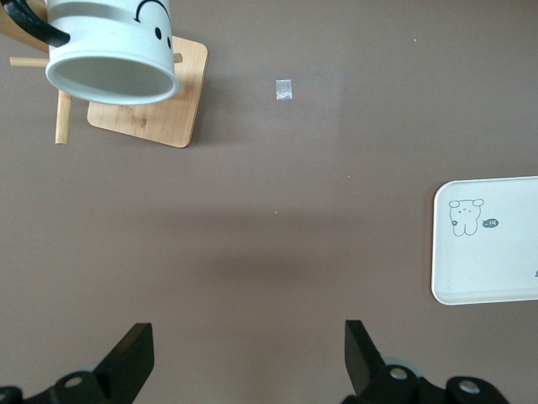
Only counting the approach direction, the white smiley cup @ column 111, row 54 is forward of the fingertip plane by 2.7 in.
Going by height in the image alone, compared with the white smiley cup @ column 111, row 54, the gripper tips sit lower.
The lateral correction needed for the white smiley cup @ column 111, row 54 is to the left.
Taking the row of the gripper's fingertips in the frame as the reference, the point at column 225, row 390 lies below it.
